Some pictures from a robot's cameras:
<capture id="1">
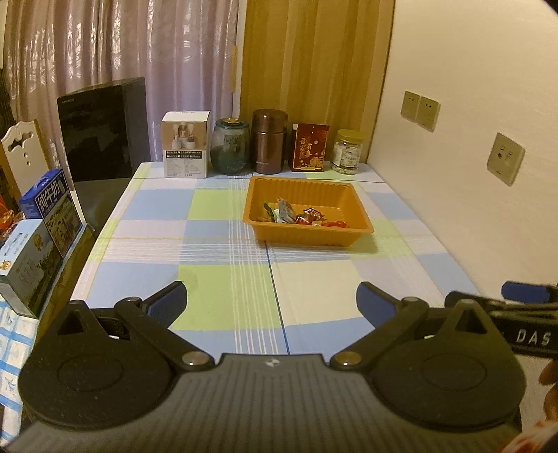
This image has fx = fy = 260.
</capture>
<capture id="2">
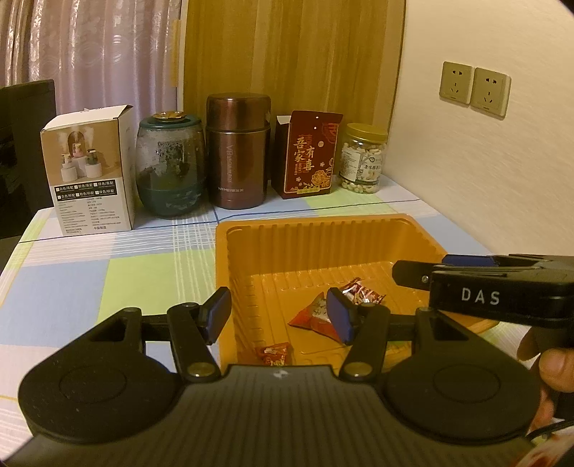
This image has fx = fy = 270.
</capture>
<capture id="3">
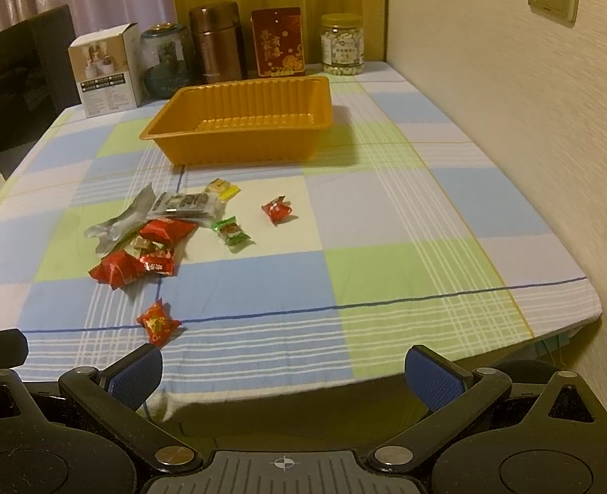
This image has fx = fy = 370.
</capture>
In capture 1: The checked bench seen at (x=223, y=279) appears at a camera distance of 45.9 centimetres.
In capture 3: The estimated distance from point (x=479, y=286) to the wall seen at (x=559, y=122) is 22.9 centimetres.
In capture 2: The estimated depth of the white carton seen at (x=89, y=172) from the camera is 30.7 centimetres.
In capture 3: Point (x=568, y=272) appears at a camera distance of 34.4 centimetres.
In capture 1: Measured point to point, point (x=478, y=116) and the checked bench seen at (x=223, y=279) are 66.4 centimetres apart.
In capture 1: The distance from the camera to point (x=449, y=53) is 45.9 centimetres.
